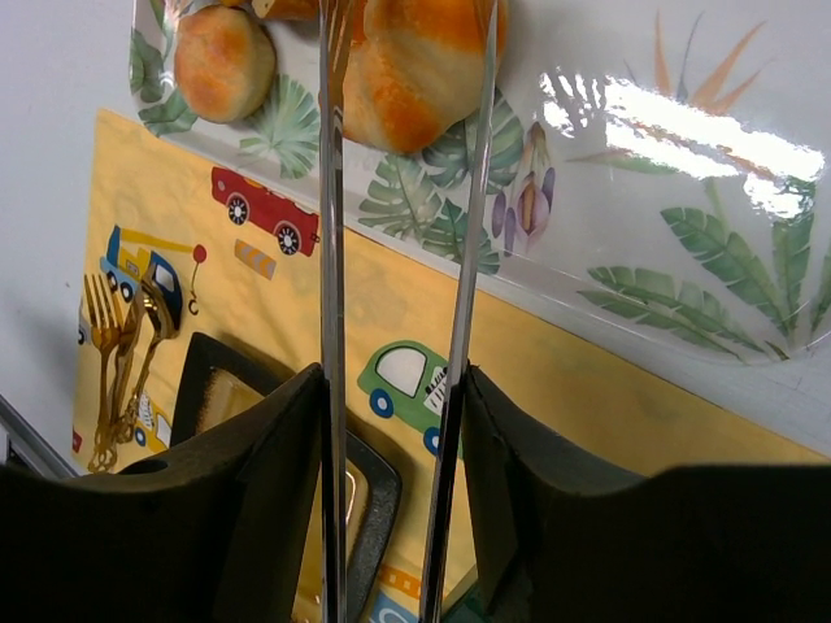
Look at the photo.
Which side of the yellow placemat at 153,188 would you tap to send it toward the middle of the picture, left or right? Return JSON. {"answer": "left"}
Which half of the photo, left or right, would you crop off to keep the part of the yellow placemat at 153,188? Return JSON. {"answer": "right"}
